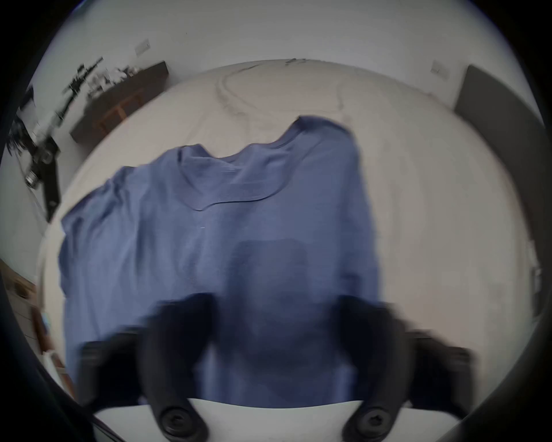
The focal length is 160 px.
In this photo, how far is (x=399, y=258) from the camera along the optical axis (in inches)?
4.04

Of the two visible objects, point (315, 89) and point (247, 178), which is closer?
point (247, 178)

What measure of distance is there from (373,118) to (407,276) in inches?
10.08

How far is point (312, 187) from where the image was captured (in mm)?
164

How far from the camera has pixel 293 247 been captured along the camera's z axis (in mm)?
140

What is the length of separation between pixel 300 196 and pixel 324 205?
0.083 feet

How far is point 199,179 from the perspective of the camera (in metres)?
0.186

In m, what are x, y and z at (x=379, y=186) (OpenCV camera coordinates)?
(0.101, -0.035, 0.137)

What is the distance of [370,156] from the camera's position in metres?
0.159

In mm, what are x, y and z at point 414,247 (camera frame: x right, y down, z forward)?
(116, 22, 105)

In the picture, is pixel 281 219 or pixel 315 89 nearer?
pixel 281 219

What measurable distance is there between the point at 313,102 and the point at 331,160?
0.155m

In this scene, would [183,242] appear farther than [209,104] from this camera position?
No

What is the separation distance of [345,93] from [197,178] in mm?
364

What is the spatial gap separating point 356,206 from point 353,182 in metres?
0.031

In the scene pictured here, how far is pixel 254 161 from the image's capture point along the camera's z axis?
186 mm

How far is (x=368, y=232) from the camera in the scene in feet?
0.470

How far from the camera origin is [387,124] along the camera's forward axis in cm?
20.4

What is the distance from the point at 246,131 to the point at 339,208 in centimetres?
15.2

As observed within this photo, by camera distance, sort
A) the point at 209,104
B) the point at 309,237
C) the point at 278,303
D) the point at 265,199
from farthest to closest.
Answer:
1. the point at 209,104
2. the point at 265,199
3. the point at 309,237
4. the point at 278,303

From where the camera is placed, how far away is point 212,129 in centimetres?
20.9

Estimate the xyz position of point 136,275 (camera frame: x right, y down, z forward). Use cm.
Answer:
(-17.7, 6.8, 15.0)

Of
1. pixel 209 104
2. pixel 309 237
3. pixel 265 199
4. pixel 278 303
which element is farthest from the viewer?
pixel 209 104
